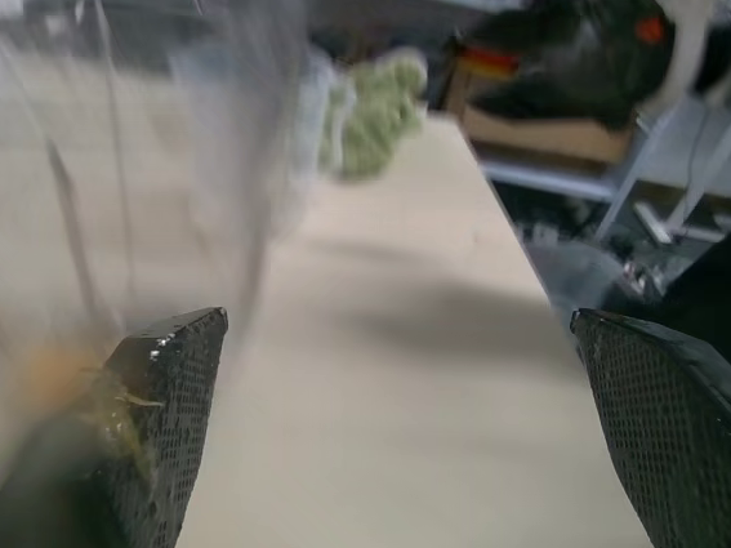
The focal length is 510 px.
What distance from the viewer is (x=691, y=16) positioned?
0.25 m

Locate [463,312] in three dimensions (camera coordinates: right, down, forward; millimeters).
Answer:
(60, 24, 316)

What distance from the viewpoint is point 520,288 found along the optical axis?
351mm

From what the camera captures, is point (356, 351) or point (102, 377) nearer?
point (102, 377)

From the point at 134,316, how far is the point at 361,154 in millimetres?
244

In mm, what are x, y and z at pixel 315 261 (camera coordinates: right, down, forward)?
(-33, -8, 328)

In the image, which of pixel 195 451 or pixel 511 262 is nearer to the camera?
pixel 195 451

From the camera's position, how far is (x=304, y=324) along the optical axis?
282 millimetres

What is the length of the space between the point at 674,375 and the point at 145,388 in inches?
2.74

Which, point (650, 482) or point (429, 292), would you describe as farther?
point (429, 292)

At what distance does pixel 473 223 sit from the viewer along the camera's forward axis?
1.338ft

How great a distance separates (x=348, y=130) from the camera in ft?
1.45

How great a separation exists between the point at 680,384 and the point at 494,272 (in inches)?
11.59

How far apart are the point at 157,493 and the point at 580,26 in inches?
10.29

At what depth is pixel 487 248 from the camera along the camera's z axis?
0.38 meters

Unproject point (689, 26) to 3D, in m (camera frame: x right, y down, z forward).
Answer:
(0.155, -0.119, 0.248)

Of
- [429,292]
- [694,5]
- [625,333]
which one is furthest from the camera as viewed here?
[429,292]

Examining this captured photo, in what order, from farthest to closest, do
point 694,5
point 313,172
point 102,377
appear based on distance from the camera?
point 313,172
point 694,5
point 102,377

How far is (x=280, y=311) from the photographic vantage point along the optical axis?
0.28m

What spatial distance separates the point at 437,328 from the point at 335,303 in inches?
2.43

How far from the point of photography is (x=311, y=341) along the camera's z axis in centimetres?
27.2

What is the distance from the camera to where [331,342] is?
274 mm

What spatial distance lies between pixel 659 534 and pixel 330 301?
23.8cm
